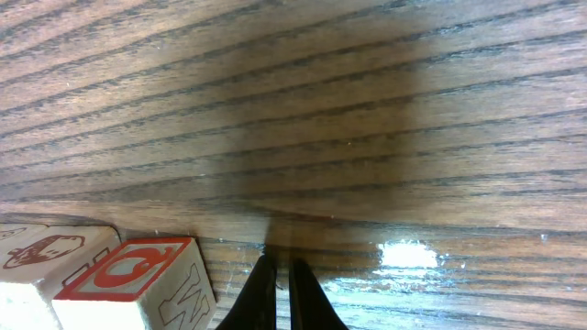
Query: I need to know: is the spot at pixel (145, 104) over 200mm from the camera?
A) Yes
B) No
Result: B
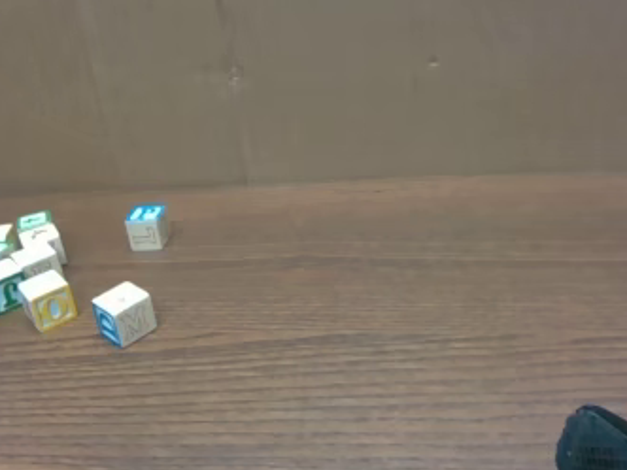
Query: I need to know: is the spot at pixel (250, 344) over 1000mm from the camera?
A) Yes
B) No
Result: B
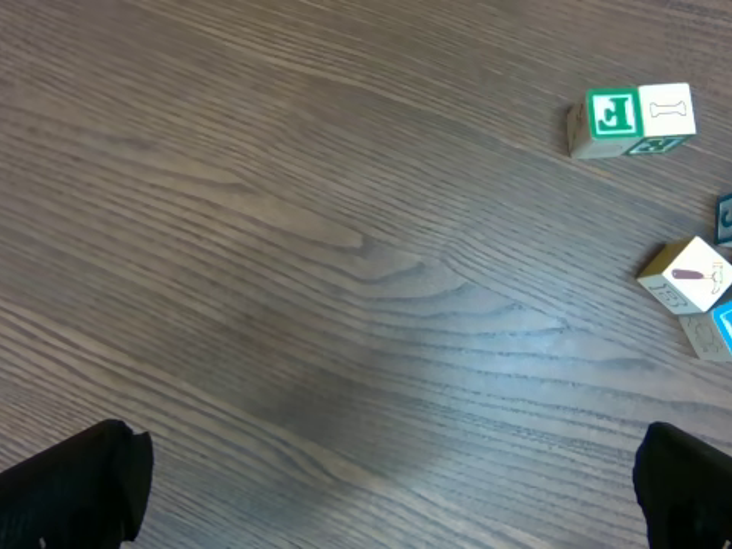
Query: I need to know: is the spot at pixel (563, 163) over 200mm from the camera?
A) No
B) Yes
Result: B
